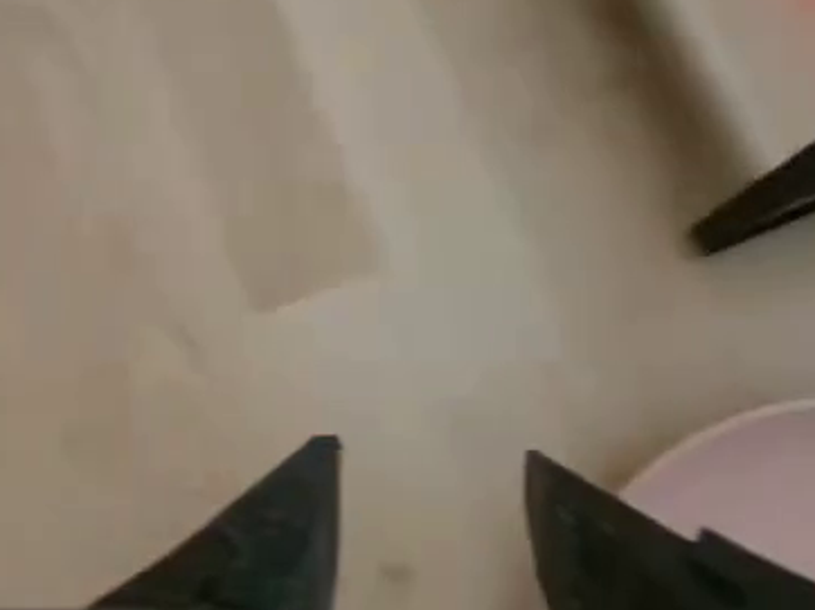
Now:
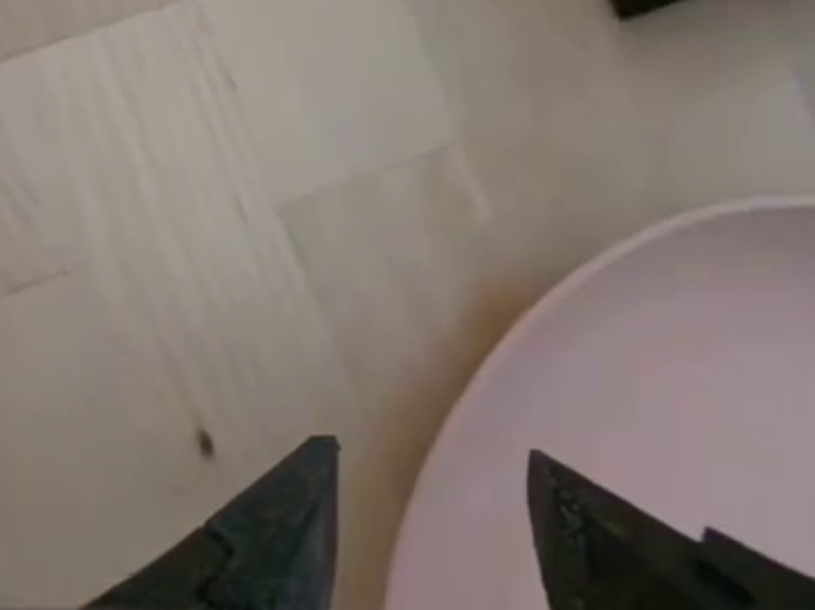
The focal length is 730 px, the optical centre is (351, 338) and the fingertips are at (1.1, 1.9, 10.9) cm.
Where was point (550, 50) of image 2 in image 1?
[644, 284]
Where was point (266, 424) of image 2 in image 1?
[443, 557]
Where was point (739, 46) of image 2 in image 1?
[800, 271]
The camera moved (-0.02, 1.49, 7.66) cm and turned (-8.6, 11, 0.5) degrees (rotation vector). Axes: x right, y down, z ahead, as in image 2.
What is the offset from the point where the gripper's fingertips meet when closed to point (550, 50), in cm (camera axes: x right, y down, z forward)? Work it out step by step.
Same point in image 1: (644, 284)
Lens distortion: small
Corrected for the turn = (644, 284) rotated by (8.6, -11, -0.5) degrees = (495, 176)
Disparity in y = 176 - 50 = 126 px
Pixels from centre = 176 - 338 = -162 px
Depth = (focal length × move down - pixels from centre × move ahead) / disparity = (730 × 1.49 - (-162) × 7.66) / 126 = (1087.7 - (-1240.92)) / 126 = 2328.62 / 126 = 18.5 cm
Right of the camera = (x - centre x) × depth / focal length = (550 - 351) × 18.5 / 730 = 5.0 cm
Down from the camera = (y - centre y) × depth / focal length = (50 - 338) × 18.5 / 730 = -7.3 cm
From the fingertips = (right, down, depth) - fingertips = (5.0, -7.3, 18.5) - (1.1, 1.9, 10.9) = (3.9, -9.2, 7.6) cm
If I closed now, would that point be between the fingertips? no
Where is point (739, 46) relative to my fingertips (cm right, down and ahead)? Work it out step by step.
Same point in image 1: (800, 271)
Lens distortion: small
Corrected for the turn = (800, 271) rotated by (8.6, -11, -0.5) degrees = (632, 166)
Disparity in y = 166 - 46 = 120 px
Pixels from centre = 166 - 338 = -172 px
Depth = (focal length × move down - pixels from centre × move ahead) / disparity = (730 × 1.49 - (-172) × 7.66) / 120 = (1087.7 - (-1317.52)) / 120 = 2405.22 / 120 = 20.0 cm
Right of the camera ≈ 10.7 cm
Down from the camera ≈ -8.2 cm
From the fingertips = (right, down, depth) - fingertips = (10.7, -8.2, 20.0) - (1.1, 1.9, 10.9) = (9.6, -10.1, 9.1) cm
If I closed now, would that point be between the fingertips? no
